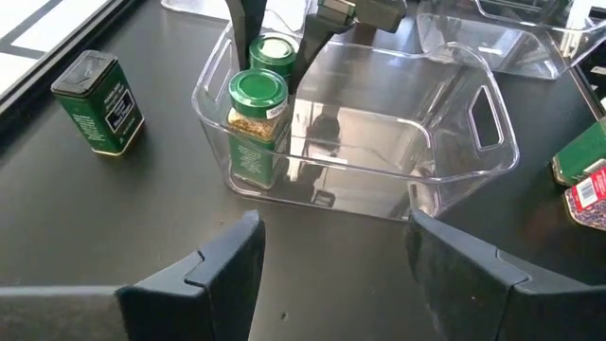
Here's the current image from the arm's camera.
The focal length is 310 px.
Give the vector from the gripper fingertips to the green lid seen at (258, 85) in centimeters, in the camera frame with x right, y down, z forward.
-4.6, -8.6, 12.4

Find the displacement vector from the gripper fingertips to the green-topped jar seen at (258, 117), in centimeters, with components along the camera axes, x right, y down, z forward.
-4.6, -6.1, 12.2

